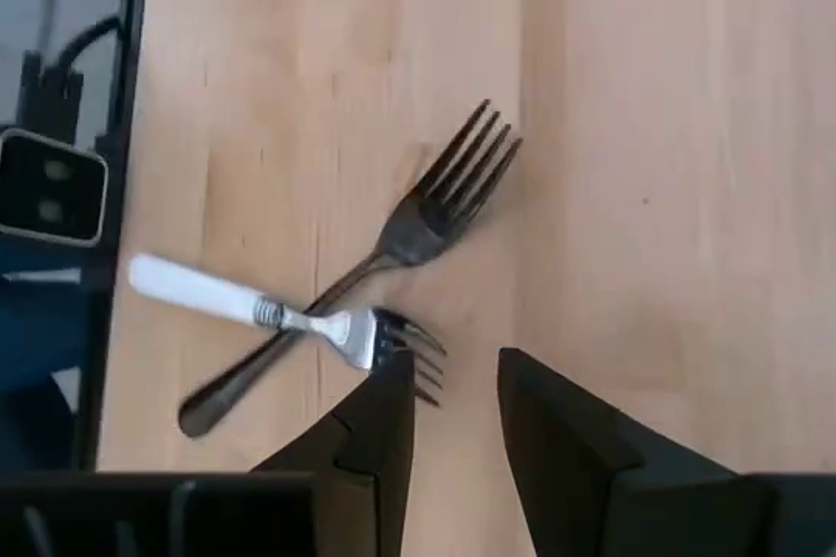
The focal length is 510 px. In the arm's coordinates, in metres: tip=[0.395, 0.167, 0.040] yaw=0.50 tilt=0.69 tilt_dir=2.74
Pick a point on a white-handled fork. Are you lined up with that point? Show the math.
White-handled fork: at (280, 314)
Spot straight below the gripper: (520, 364)
Gap right in the picture: about -0.087 m
Gap up in the picture: about 0.017 m
Picture right, in the arm's axes = (cos(yaw), sin(yaw)) = (cos(0.50), sin(0.50)) = (0.878, 0.479)
Picture up, in the arm's axes = (-sin(yaw), cos(yaw)) = (-0.479, 0.878)
Move = gap right * picture right + gap up * picture up = -0.087 * (0.878, 0.479) + 0.017 * (-0.479, 0.878) = (-0.085, -0.027) m
New position = tip + move = (0.395, 0.167) + (-0.085, -0.027) = (0.310, 0.140) m
Length of the move = sqrt((-0.085)^2 + (-0.027)^2) = 0.089 m
Lined up (within 0.02 m)? 0.089 >= 0.02, so no
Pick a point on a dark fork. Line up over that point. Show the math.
Dark fork: at (389, 256)
Spot straight below the gripper: (520, 364)
Gap right in the picture: about -0.044 m
Gap up in the picture: about 0.037 m
Picture right, in the arm's axes = (cos(yaw), sin(yaw)) = (cos(0.50), sin(0.50)) = (0.878, 0.479)
Picture up, in the arm's axes = (-sin(yaw), cos(yaw)) = (-0.479, 0.878)
Move = gap right * picture right + gap up * picture up = -0.044 * (0.878, 0.479) + 0.037 * (-0.479, 0.878) = (-0.056, 0.011) m
New position = tip + move = (0.395, 0.167) + (-0.056, 0.011) = (0.339, 0.178) m
Length of the move = sqrt((-0.056)^2 + 0.011^2) = 0.057 m
Already lined up (within 0.02 m)? 0.057 >= 0.02, so no
